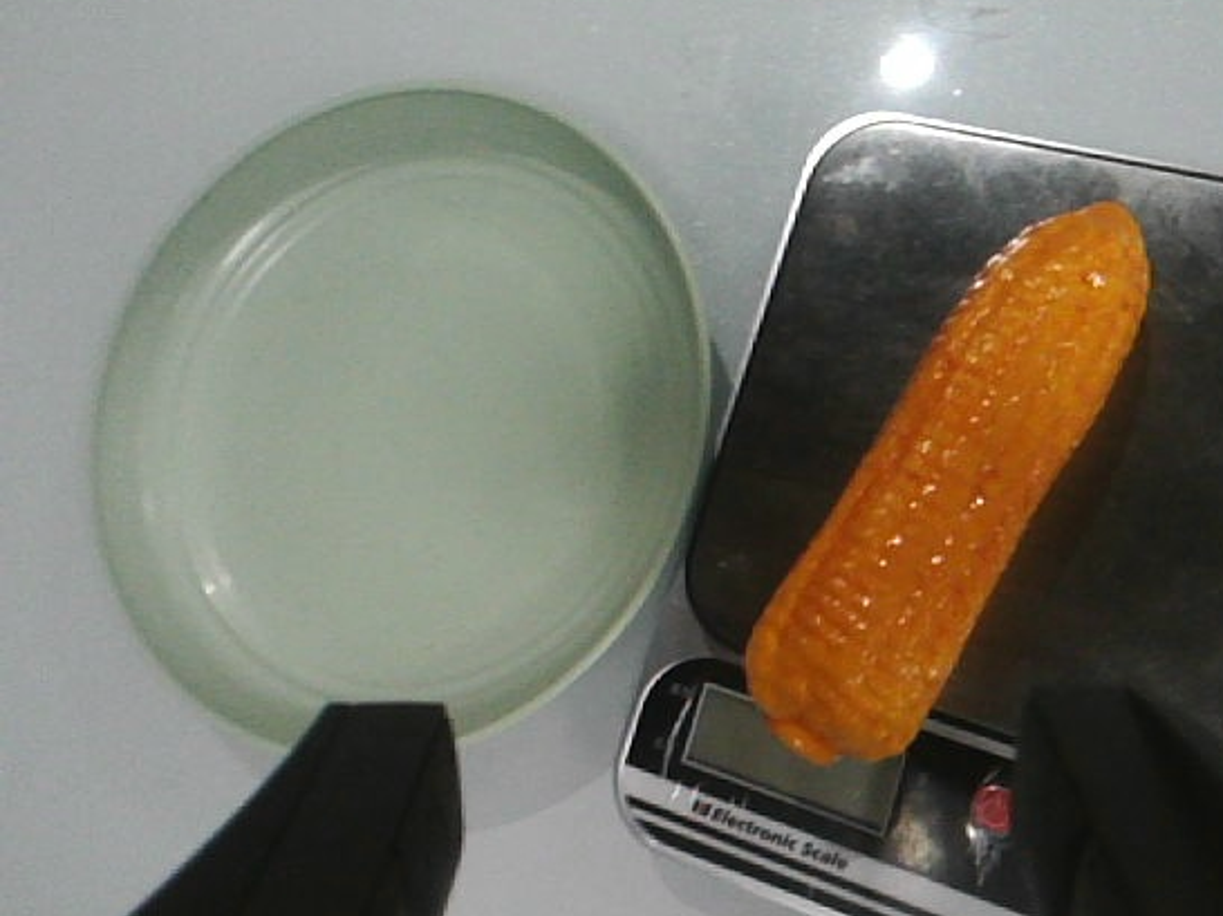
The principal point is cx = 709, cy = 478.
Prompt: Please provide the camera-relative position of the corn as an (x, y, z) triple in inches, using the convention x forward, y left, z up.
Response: (8.9, -1.2, -1.4)

